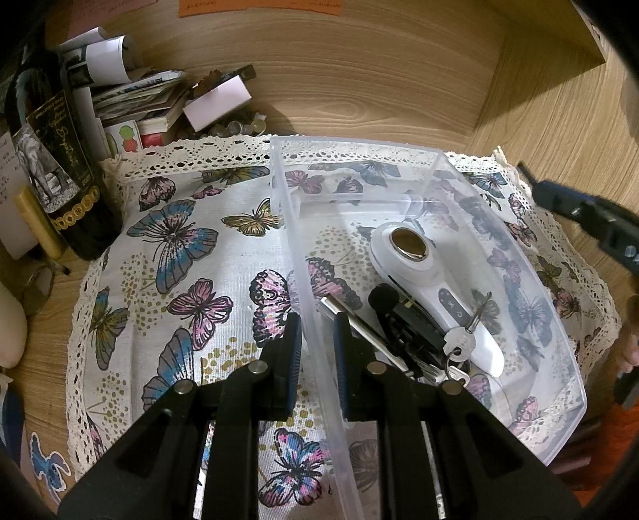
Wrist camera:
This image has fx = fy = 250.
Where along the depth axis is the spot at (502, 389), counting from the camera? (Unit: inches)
I'd say 5.4 in.
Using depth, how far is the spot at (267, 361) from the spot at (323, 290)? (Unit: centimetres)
They're about 10.0 cm apart.
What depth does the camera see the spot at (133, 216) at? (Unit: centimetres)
About 20.1 cm from the camera.
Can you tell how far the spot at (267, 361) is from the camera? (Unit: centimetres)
I'd say 8.2 cm.
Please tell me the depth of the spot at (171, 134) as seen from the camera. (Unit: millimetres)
Maybe 199 mm.
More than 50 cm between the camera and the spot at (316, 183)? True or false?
False.
